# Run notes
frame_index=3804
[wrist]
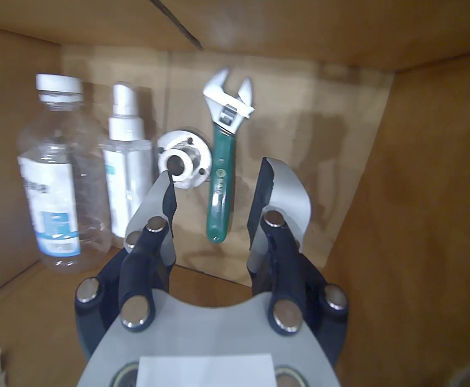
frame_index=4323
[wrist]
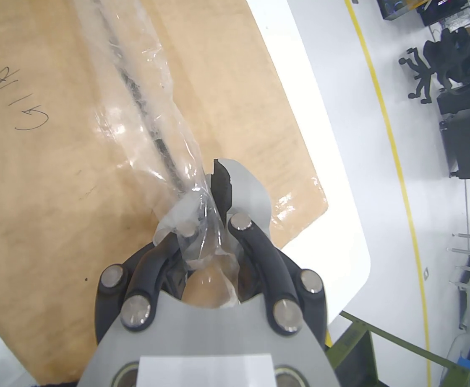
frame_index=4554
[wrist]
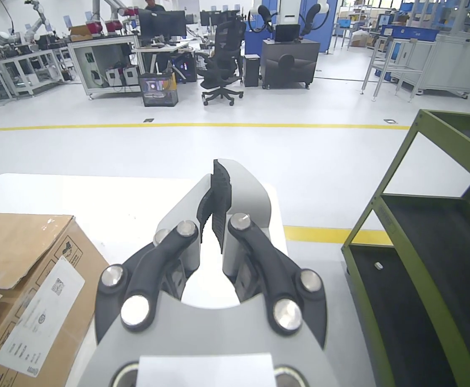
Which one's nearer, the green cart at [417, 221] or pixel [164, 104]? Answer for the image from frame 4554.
the green cart at [417, 221]
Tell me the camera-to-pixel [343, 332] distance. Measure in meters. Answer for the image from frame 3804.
about 0.064m
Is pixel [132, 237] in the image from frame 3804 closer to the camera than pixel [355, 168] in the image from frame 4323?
yes
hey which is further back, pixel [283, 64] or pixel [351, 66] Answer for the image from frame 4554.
pixel [351, 66]
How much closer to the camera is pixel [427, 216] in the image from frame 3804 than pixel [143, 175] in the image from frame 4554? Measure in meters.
1.503m
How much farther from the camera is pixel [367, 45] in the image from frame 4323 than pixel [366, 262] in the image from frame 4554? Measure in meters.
0.814m
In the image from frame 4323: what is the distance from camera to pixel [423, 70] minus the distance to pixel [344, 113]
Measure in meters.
about 0.550m
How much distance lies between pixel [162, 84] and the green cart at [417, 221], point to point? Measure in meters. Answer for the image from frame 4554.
about 3.028m
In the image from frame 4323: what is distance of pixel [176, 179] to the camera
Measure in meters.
about 0.118m
